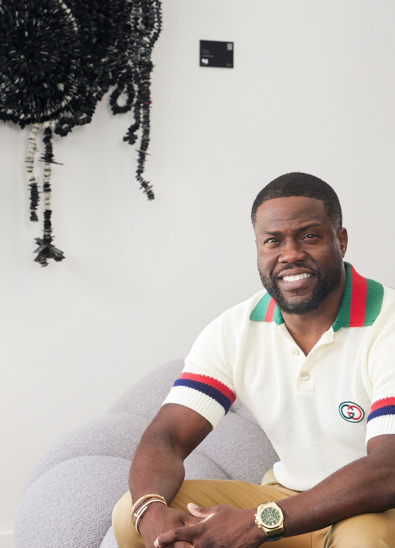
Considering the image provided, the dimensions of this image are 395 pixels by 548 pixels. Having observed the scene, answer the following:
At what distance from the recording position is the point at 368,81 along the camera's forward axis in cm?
416

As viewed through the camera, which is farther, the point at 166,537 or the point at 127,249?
the point at 127,249

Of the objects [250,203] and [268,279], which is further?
[250,203]

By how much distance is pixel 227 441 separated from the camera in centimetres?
251

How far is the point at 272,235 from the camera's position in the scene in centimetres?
207

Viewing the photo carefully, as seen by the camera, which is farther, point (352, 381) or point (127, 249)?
point (127, 249)

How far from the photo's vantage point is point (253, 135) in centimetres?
392

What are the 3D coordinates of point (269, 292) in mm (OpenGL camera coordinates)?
(119, -31, -2128)

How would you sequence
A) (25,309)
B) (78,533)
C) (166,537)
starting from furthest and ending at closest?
(25,309)
(78,533)
(166,537)

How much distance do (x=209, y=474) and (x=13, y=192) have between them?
1.31 metres

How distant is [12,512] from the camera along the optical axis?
139 inches

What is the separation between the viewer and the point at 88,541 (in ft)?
7.29

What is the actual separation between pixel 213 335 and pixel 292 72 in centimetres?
198

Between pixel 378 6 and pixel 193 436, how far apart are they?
2400 mm

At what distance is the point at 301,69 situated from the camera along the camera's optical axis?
4014 millimetres

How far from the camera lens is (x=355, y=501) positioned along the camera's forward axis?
71.9 inches

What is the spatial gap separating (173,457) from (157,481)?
0.08 m

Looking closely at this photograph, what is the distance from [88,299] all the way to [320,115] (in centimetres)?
99

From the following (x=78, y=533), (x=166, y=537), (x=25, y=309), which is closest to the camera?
(x=166, y=537)

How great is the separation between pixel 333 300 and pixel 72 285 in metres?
1.62

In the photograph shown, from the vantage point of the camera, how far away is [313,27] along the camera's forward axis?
13.2 ft

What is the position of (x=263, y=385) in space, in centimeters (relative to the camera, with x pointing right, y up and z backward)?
(11, -18, -211)

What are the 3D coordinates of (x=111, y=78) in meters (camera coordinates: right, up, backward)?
(-0.24, 0.54, -3.53)
